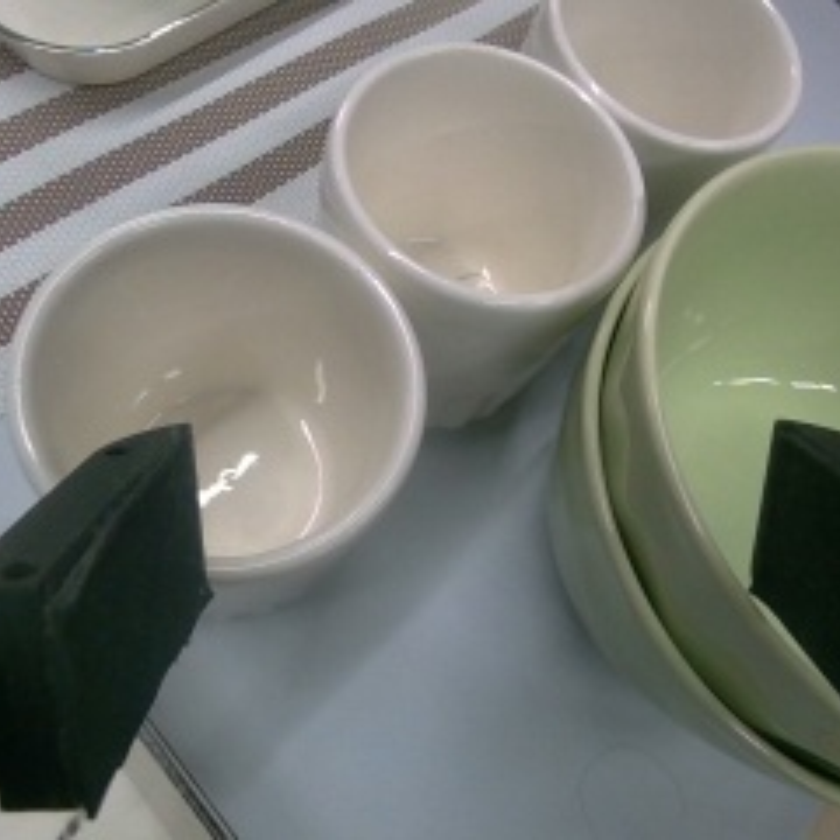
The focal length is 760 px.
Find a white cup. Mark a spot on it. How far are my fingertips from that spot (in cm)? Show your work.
Where the fingertips would meet: at (472, 470), depth ≈ 11.4 cm
White cup: at (481, 201), depth ≈ 19.0 cm
Forward = object depth - fingertip depth = 19.0 - 11.4 = 7.6 cm
Right of the fingertips ≈ 0.9 cm
Down from the fingertips ≈ -6.2 cm
Total distance = sqrt(forward^2 + right^2 + down^2) = sqrt(7.6^2 + 0.9^2 + (-6.2)^2) = 9.8 cm
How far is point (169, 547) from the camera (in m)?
0.087
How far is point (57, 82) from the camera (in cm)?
20.8
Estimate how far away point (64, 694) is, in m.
0.064
